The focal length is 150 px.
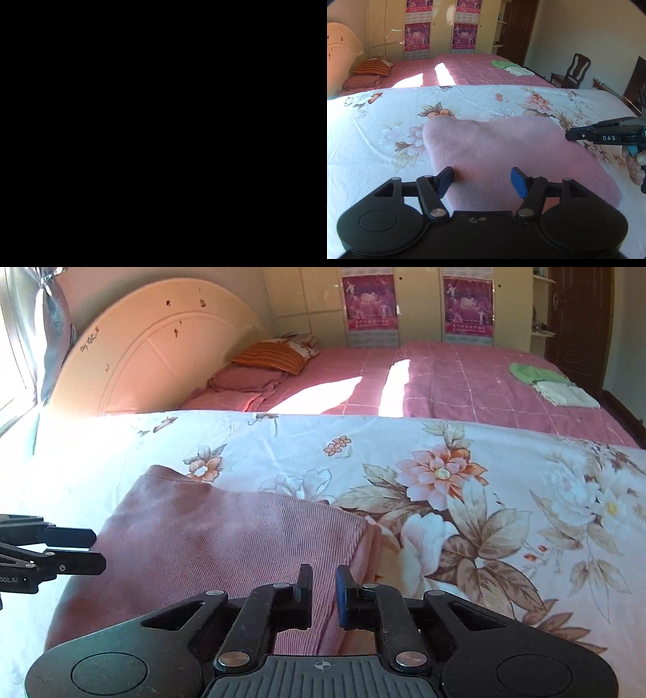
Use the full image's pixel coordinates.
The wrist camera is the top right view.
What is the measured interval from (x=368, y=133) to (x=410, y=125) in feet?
0.292

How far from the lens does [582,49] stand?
6.325 feet

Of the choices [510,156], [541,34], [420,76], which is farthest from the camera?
[541,34]

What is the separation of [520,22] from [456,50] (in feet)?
5.696

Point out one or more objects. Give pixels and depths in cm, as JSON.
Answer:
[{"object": "pink ribbed garment", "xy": [502, 151], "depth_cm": 19.6}, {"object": "pink checked bedspread", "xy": [478, 69], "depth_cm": 129.2}, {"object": "floral sheet", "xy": [386, 119], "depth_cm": 25.8}]

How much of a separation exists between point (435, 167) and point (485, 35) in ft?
8.677

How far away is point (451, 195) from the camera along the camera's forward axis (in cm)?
14.2

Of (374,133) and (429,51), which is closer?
(374,133)

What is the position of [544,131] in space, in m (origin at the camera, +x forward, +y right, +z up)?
(0.267, 0.116, 0.008)

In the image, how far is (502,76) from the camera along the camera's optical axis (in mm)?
1223

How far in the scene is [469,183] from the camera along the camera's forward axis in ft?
0.485

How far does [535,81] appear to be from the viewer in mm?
1287

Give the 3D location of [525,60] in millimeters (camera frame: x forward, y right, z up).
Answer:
(3381, 1085, 1942)

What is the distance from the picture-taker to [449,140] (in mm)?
198

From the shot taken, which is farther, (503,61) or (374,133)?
(503,61)

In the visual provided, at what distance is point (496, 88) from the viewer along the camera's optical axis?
0.425m

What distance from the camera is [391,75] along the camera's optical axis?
3.834 feet

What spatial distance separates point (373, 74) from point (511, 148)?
1.501m
